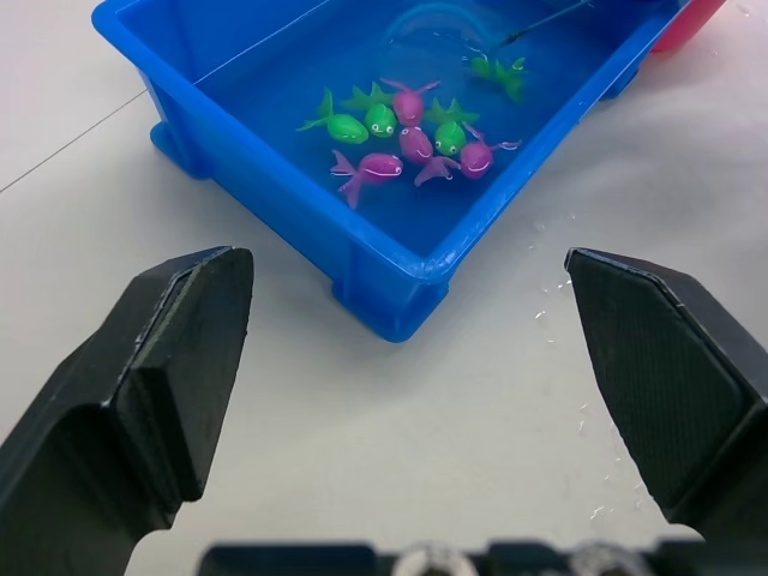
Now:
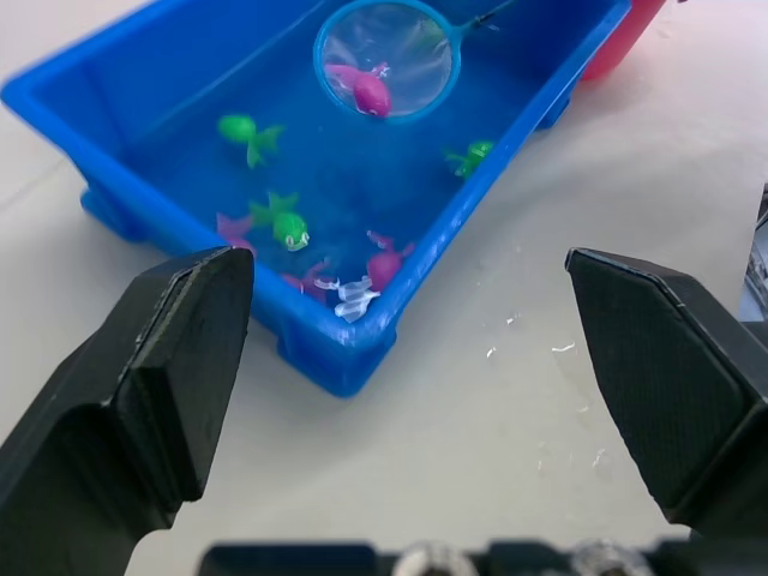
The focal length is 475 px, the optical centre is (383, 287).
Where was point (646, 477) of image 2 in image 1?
on the gripper
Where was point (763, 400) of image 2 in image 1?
on the gripper
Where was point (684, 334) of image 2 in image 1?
on the gripper
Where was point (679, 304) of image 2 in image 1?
on the gripper
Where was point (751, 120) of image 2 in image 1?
out of view
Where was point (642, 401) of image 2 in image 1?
on the gripper
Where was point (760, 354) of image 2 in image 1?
on the gripper
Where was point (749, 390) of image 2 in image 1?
on the gripper
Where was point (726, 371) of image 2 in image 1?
on the gripper
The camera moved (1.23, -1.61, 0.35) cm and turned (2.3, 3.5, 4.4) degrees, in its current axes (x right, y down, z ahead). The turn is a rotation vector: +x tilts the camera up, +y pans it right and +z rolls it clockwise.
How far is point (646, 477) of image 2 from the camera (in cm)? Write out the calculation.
Match in image 1: it moves with the camera, so can't triangulate
Depth ~ 7.3 cm
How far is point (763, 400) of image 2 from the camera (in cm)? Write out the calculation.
Match in image 1: it moves with the camera, so can't triangulate
Depth ~ 5.4 cm
